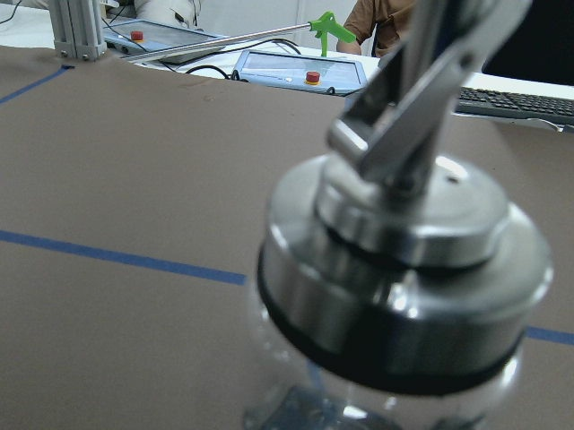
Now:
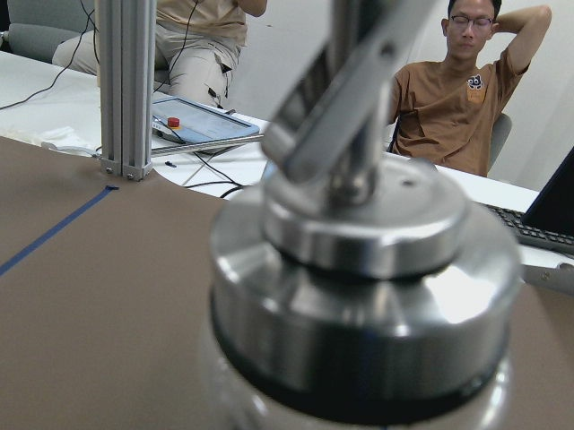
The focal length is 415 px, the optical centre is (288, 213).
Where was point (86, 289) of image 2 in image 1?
[42, 132]
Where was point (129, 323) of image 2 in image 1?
[84, 151]
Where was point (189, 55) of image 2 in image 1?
out of view
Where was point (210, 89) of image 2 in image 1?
[176, 13]
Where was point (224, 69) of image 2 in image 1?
out of view
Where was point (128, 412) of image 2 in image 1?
[83, 203]
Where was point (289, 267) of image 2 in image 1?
moved
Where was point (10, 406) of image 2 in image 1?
out of view
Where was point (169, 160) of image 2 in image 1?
hidden
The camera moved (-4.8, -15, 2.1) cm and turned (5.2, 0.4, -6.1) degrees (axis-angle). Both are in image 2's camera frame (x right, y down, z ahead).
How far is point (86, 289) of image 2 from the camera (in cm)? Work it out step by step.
In image 1: (42, 132)
Lens distortion: small
Corrected for the turn = (42, 132) rotated by (-5.2, -0.4, 6.1) degrees = (50, 145)
Shift in y = 145 − 289 = -144 px
Pixels from centre = 145 − 213 = -68 px
Depth = (focal length × move down − pixels from centre × move ahead) ÷ shift = (415 × (-15) − (-68) × 2.1) ÷ (-144) = (-6225 − (-142.8)) ÷ (-144) = -6082.2 ÷ (-144) = 42.2 cm
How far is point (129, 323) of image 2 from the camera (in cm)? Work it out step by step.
In image 1: (84, 151)
Lens distortion: small
Corrected for the turn = (84, 151) rotated by (-5.2, -0.4, 6.1) degrees = (89, 168)
Shift in y = 168 − 323 = -155 px
Pixels from centre = 168 − 213 = -45 px
Depth = (focal length × move down − pixels from centre × move ahead) ÷ shift = (415 × (-15) − (-45) × 2.1) ÷ (-155) = (-6225 − (-94.5)) ÷ (-155) = -6130.5 ÷ (-155) = 39.6 cm
